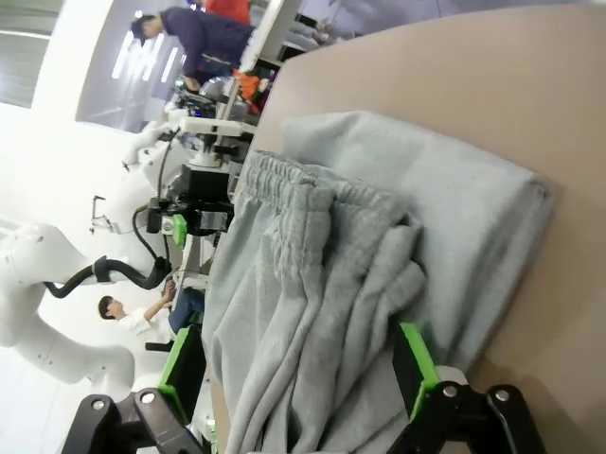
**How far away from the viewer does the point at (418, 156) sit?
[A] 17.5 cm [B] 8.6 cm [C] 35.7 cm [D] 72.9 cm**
A

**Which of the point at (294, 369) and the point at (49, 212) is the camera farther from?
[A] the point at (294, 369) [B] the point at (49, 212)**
B

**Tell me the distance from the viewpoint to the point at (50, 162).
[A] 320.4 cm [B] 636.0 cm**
A

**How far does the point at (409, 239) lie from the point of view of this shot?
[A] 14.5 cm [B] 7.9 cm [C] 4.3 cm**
A

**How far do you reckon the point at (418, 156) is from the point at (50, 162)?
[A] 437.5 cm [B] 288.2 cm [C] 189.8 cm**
A

